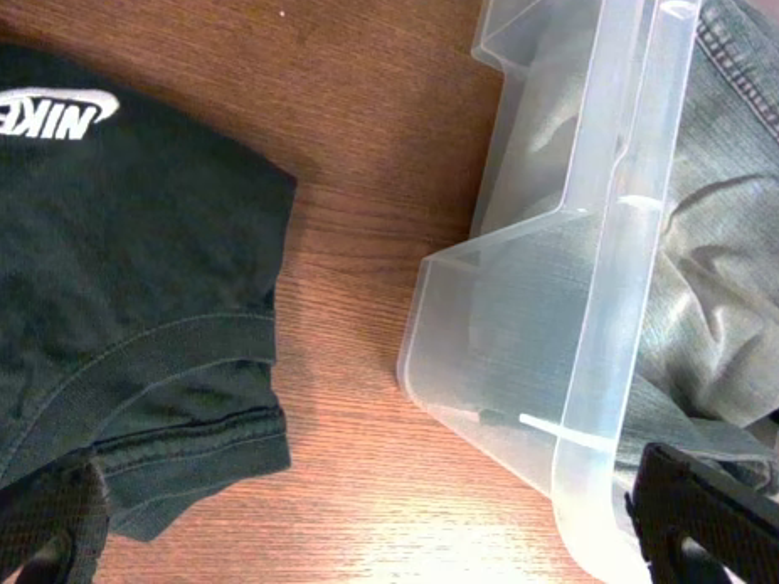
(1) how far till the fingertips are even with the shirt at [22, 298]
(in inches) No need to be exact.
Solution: About 3 in.
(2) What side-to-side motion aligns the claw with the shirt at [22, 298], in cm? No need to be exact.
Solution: 11 cm to the left.
